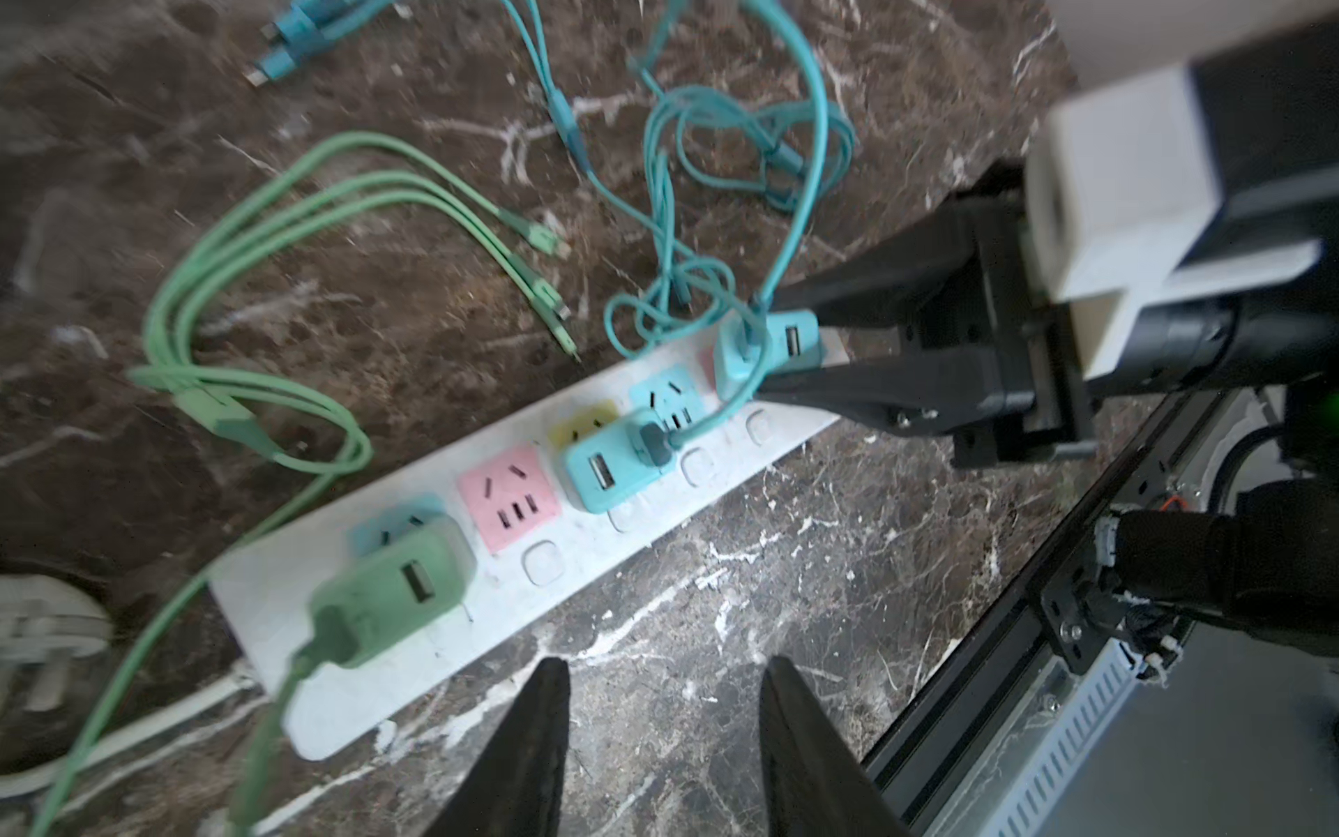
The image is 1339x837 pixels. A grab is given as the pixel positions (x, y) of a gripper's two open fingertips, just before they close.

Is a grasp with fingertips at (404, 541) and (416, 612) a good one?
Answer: No

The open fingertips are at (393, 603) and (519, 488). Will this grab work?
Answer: No

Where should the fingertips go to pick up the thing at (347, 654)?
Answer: [[305, 557], [393, 674]]

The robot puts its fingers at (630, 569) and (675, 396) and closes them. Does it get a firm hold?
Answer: No

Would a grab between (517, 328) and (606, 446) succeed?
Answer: No

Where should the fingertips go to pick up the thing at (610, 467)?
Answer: [[580, 409], [635, 514]]

